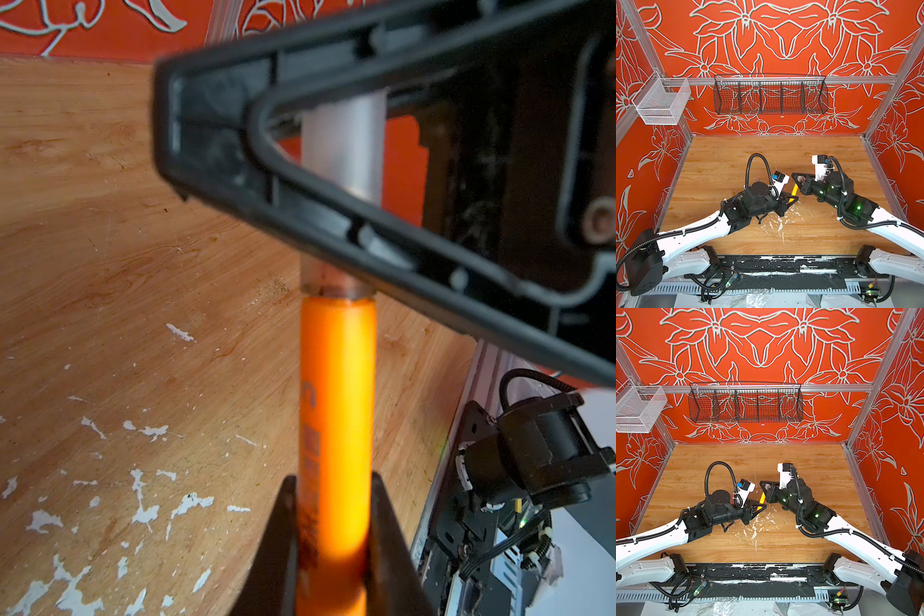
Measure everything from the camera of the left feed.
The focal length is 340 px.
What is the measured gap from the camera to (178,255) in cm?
39.7

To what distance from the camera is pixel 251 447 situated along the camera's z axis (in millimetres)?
317

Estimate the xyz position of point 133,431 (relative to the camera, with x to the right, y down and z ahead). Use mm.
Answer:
(-137, 91, 283)

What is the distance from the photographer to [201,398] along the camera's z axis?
0.321m

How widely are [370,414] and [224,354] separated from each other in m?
0.305

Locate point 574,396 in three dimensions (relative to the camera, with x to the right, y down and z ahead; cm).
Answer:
(24.5, 7.6, 30.9)

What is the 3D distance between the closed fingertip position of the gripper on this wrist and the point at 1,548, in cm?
24.0

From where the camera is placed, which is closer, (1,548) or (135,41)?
(1,548)

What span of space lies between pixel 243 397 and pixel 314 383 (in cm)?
28.9

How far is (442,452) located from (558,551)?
6.70 inches

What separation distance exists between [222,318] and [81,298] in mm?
128

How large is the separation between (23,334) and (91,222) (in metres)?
0.132

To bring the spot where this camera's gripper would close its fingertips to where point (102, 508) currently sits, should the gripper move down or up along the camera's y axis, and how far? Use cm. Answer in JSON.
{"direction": "down", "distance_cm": 8.1}

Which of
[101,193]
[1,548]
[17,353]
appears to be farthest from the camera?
[101,193]

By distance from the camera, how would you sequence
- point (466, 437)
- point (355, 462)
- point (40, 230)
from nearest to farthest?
1. point (355, 462)
2. point (40, 230)
3. point (466, 437)

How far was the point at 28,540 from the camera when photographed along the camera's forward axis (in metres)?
0.228

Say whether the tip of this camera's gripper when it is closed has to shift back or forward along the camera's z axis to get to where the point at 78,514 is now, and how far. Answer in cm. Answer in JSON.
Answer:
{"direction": "forward", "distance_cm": 14.8}

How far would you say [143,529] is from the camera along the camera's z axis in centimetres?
25.4

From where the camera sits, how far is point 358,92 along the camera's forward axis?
0.050 metres

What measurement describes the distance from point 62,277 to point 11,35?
1.238ft

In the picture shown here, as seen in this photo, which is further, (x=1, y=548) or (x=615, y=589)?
(x=615, y=589)

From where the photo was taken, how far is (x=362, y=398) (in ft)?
0.215

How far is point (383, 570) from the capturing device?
0.061 m

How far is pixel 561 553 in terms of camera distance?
15.74 inches

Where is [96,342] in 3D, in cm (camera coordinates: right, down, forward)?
(-18.1, 2.7, 30.8)

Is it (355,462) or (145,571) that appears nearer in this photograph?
(355,462)

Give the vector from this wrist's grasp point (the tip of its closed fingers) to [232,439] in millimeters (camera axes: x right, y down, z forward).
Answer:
(-70, 60, 217)
